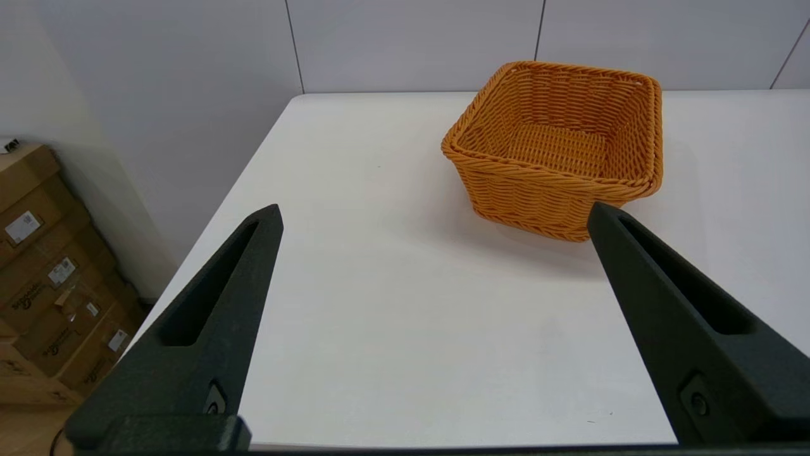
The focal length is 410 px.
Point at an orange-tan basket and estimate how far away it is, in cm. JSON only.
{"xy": [557, 148], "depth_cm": 54.1}
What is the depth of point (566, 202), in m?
0.366
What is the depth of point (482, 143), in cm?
47.1
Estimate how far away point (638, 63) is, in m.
0.664
